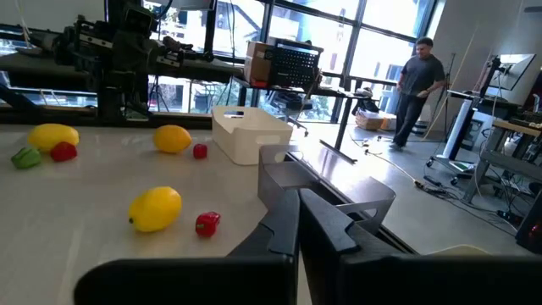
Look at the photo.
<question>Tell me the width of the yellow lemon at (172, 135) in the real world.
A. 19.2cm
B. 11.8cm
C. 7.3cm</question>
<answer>C</answer>
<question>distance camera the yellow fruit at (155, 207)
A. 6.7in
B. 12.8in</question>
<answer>B</answer>
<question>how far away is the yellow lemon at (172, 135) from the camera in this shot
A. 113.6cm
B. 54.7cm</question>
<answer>B</answer>
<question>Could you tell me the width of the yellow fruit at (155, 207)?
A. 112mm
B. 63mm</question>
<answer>B</answer>
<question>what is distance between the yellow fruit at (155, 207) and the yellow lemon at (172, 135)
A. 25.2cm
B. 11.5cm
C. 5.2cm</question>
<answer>A</answer>
